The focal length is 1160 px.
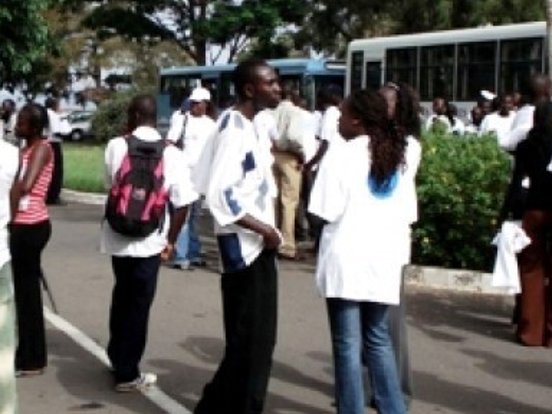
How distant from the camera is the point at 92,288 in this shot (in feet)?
34.9

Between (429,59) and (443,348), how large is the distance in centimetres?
1625

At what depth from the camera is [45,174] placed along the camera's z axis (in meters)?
7.09

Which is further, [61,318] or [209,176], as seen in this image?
[61,318]

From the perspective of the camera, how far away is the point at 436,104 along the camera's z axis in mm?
18474

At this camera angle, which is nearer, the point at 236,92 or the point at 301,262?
the point at 236,92

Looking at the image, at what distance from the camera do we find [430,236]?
35.7 ft

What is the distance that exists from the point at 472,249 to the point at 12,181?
603 centimetres

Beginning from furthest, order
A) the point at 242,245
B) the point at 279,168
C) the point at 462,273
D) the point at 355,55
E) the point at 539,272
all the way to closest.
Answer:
1. the point at 355,55
2. the point at 279,168
3. the point at 462,273
4. the point at 539,272
5. the point at 242,245

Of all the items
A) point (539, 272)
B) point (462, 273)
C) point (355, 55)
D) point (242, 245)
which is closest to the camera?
point (242, 245)

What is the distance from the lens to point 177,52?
2200 inches

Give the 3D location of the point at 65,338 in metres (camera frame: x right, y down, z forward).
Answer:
(-1.55, 0.97, 8.46)

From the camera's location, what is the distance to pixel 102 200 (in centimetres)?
1931

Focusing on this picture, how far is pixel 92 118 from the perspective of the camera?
4559 centimetres

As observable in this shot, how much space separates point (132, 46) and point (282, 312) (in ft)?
155

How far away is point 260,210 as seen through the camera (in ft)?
18.3

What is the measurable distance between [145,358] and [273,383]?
1.09 meters

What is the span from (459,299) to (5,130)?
443 inches

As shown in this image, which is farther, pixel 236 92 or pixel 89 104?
pixel 89 104

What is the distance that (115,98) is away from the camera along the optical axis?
145ft

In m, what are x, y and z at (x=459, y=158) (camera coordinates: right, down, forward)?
(1.70, -0.45, 10.78)

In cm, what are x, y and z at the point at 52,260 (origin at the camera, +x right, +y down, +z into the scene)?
(-240, 58, 1234)

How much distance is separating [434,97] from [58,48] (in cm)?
826
